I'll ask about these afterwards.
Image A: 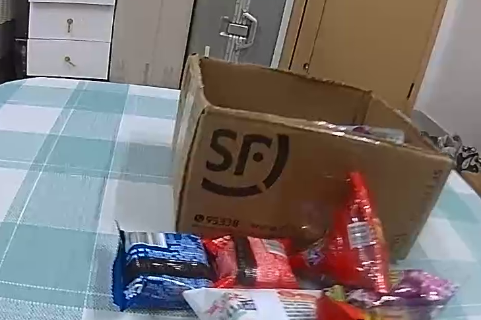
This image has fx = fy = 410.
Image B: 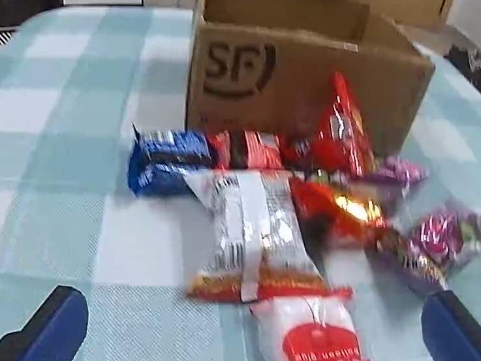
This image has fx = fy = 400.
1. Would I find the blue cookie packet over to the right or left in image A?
left
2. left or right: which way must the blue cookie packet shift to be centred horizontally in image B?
right
